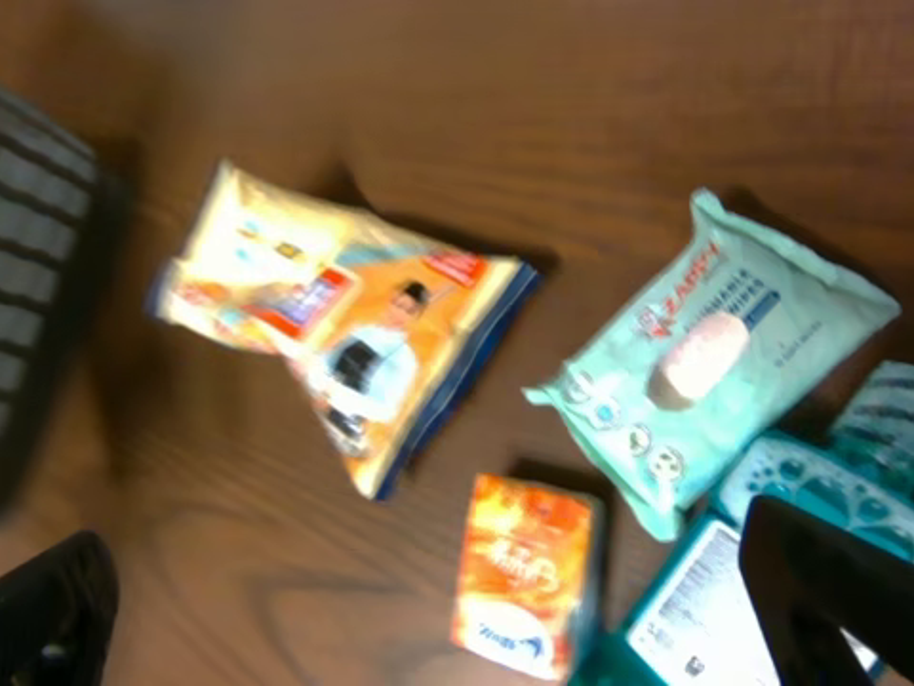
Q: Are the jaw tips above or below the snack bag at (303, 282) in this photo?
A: below
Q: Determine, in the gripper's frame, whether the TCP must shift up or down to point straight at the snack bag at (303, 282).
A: down
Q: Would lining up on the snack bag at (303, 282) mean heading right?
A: no
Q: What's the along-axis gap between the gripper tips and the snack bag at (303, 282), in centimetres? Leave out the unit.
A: 23.1
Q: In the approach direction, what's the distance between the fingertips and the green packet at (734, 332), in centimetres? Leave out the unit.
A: 13.8
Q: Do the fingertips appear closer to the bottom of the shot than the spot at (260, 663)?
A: no
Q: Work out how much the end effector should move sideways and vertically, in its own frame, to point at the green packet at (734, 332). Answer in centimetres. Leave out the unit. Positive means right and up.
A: [+12.0, -2.1]
